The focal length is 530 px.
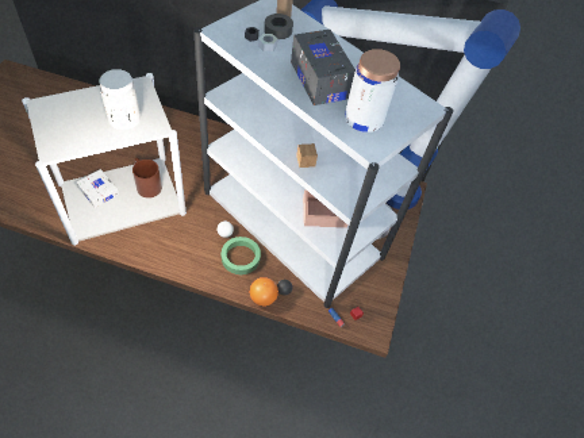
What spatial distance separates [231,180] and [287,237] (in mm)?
242

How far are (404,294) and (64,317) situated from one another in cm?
134.2

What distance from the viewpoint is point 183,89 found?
178.3cm

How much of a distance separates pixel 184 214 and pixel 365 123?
2.214ft

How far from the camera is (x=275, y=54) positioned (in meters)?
1.041

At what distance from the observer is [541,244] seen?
237.9cm

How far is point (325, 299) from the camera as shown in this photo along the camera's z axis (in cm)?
130.3

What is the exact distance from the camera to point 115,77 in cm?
110.8

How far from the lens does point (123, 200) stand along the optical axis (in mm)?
1427

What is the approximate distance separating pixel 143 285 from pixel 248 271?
889 mm

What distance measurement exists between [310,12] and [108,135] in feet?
1.789

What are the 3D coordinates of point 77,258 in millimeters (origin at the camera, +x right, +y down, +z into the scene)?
(-872, 162, 2110)

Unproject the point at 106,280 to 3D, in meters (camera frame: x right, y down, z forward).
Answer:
(-0.740, 0.245, 2.065)

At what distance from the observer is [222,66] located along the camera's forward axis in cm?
165.6

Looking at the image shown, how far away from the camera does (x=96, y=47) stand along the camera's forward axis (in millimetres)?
1755

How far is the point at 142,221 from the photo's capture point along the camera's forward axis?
1395 millimetres

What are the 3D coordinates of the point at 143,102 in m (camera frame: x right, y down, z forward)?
(-0.347, -0.273, 1.238)
